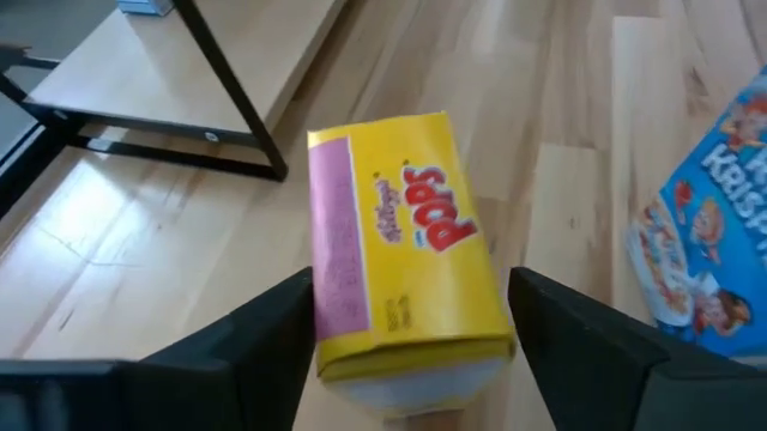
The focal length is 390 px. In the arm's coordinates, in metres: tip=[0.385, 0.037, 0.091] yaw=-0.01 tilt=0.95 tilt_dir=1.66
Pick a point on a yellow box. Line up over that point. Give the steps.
Yellow box: at (416, 333)
Spot straight below the gripper: (422, 286)
Gap right in the image ≈ 0.000 m
Gap up in the image ≈ -0.022 m
Image right, in the arm's axes = (cos(yaw), sin(yaw)) = (cos(-0.01), sin(-0.01)) = (1.000, -0.010)
Image up, in the arm's axes = (-sin(yaw), cos(yaw)) = (0.010, 1.000)
Move = gap right × image right + gap up × image up = 0.000 × (1.000, -0.010) + (-0.022) × (0.010, 1.000) = (0.000, -0.022) m
New position = tip + move = (0.385, 0.037) + (0.000, -0.022) = (0.385, 0.015) m
Length of the move = √(0.000² + (-0.022)²) = 0.022 m
Lined up to begin with (within 0.02 m)? 0.022 ≥ 0.02, so no
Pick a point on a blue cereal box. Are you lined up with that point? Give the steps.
Blue cereal box: at (696, 237)
Spot straight below the gripper: (422, 286)
Gap right in the image ≈ 0.107 m
Gap up in the image ≈ 0.032 m
Image right, in the arm's axes = (cos(yaw), sin(yaw)) = (cos(-0.01), sin(-0.01)) = (1.000, -0.010)
Image up, in the arm's axes = (-sin(yaw), cos(yaw)) = (0.010, 1.000)
Move = gap right × image right + gap up × image up = 0.107 × (1.000, -0.010) + 0.032 × (0.010, 1.000) = (0.107, 0.031) m
New position = tip + move = (0.385, 0.037) + (0.107, 0.031) = (0.492, 0.068) m
Length of the move = √(0.107² + 0.031²) = 0.111 m
Lined up (within 0.02 m)? 0.111 ≥ 0.02, so no
